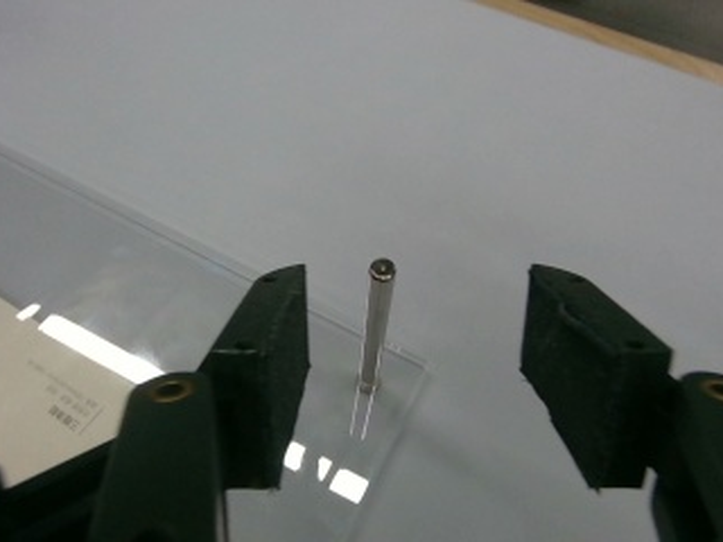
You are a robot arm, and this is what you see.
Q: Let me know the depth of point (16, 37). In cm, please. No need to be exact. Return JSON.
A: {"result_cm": 26}
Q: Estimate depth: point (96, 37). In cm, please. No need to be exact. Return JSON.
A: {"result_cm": 26}
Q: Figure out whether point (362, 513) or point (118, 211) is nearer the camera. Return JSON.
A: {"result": "point (362, 513)"}
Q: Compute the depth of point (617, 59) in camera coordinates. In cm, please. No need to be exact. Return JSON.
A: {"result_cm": 28}
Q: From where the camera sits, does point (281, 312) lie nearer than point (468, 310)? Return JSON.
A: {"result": true}
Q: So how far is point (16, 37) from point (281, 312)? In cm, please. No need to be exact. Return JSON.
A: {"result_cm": 27}
